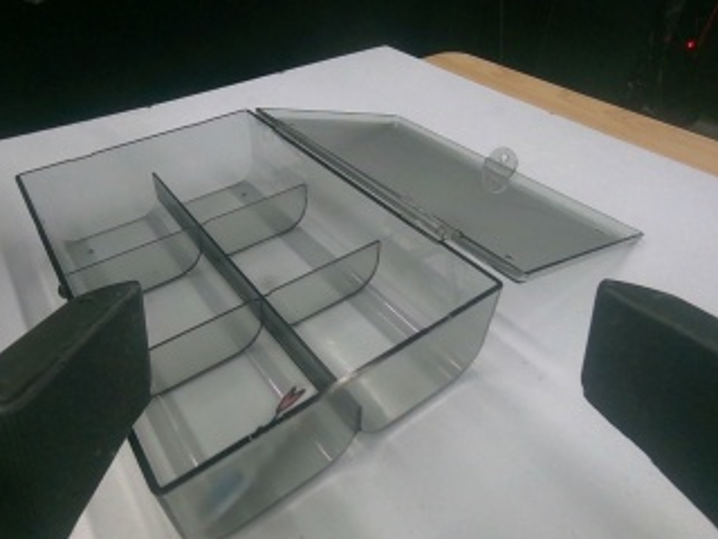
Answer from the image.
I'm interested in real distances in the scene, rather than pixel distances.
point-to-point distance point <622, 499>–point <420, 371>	0.07 metres
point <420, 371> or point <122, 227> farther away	point <122, 227>
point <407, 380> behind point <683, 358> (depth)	0.09 metres
